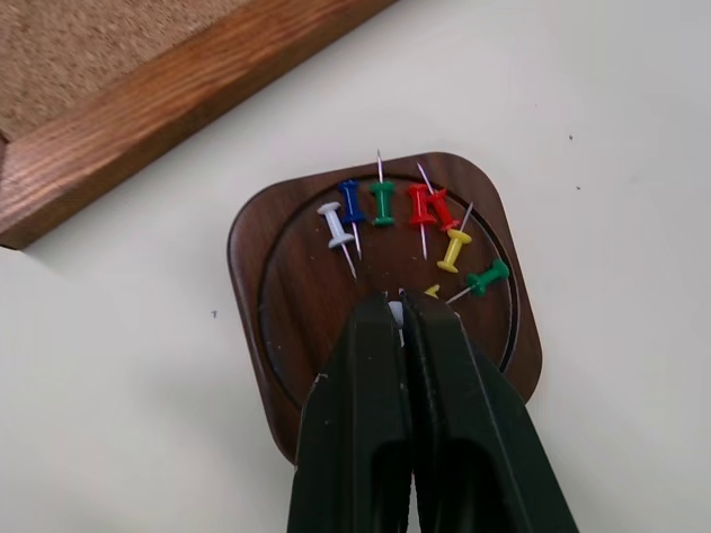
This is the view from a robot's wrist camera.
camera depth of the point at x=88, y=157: 0.121 m
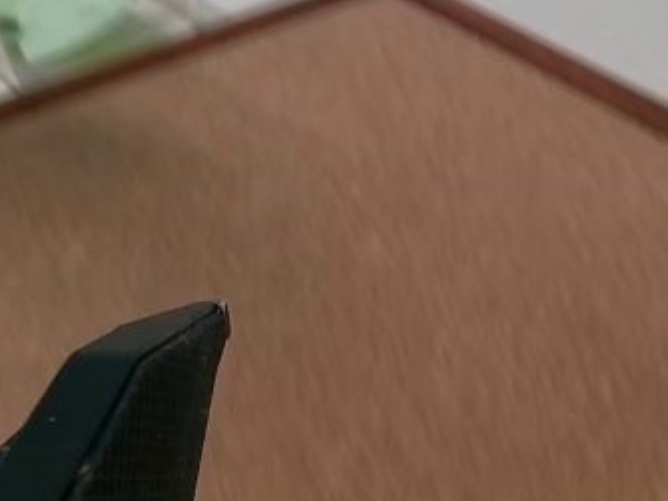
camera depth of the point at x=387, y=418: 0.199 m
